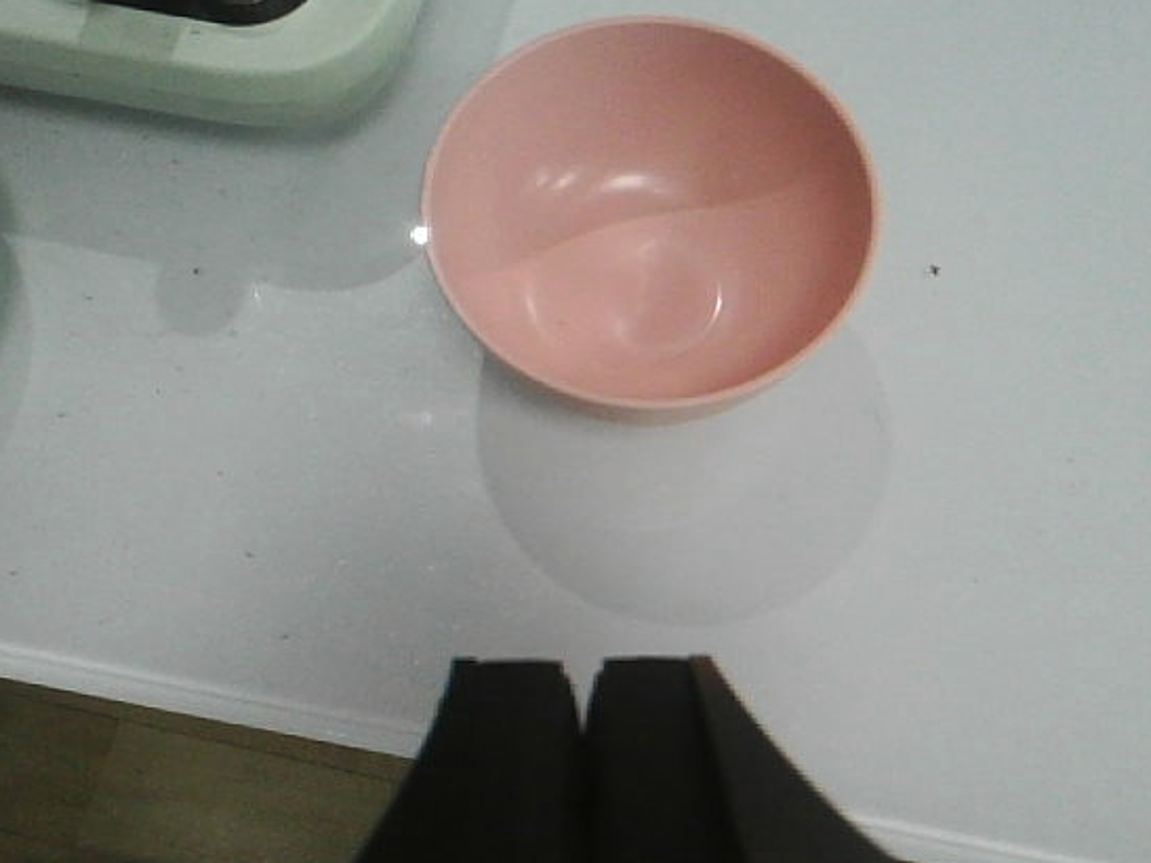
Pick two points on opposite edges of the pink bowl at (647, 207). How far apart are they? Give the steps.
Real size ≈ 13.3 cm
Opposite edges: (423, 214), (874, 214)
Apparent size = 874 - 423 = 451 px
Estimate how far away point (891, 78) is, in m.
0.391
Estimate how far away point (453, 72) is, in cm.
39.5
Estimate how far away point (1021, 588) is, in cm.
32.1
